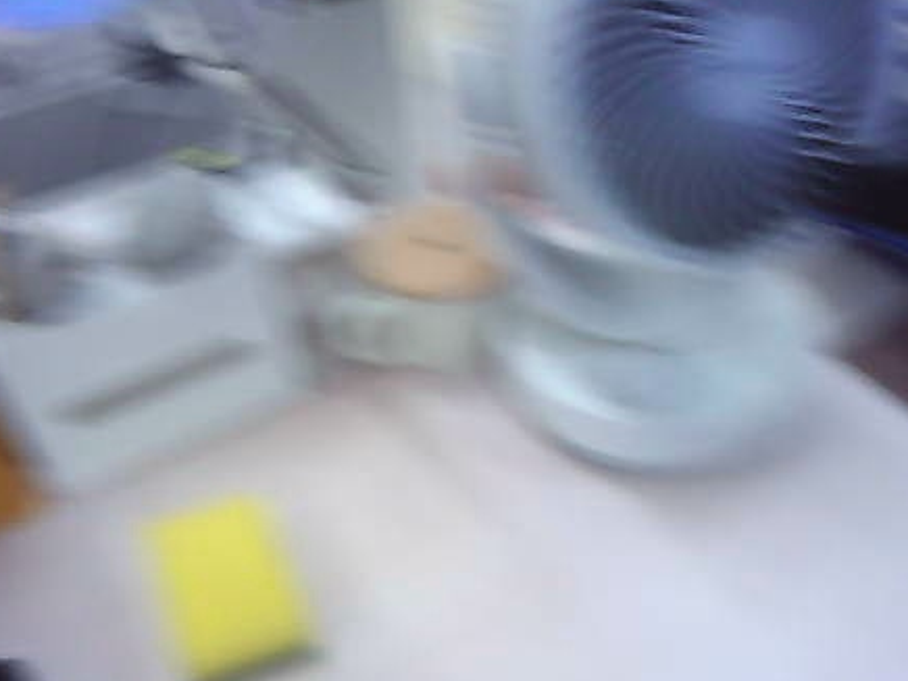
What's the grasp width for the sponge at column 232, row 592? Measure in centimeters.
6.6
